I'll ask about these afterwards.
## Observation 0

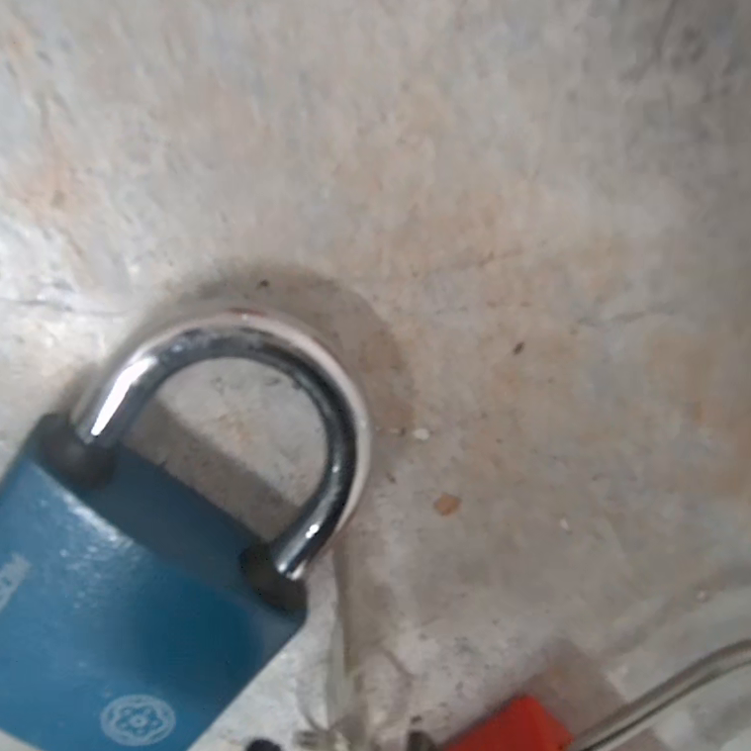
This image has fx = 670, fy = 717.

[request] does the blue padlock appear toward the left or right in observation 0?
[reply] left
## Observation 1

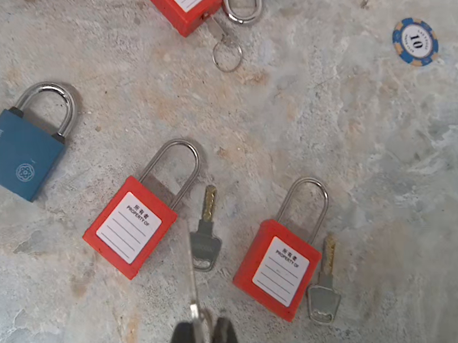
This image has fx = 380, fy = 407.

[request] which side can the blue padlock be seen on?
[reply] left
